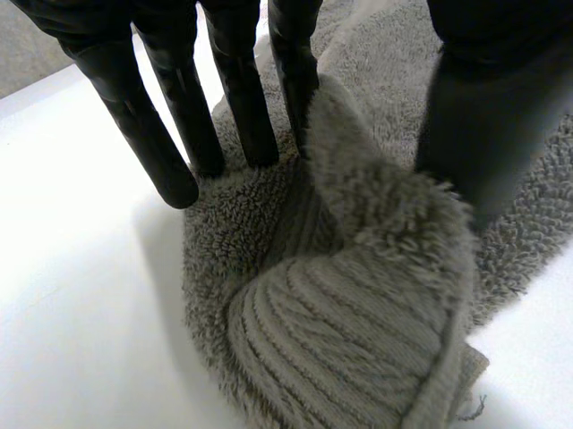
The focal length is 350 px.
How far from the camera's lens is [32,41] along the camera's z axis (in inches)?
20.60

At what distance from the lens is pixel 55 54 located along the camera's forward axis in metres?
0.54

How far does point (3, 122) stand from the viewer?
399 millimetres

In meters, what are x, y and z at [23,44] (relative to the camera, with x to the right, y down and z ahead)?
(-0.393, -0.259, 0.520)

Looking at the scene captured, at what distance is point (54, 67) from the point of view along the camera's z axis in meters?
0.55

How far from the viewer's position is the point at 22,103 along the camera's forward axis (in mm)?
459

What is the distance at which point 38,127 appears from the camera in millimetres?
352

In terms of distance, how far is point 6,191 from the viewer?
0.894 feet

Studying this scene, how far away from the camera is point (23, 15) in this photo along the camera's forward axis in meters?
0.51

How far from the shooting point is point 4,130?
0.38 meters
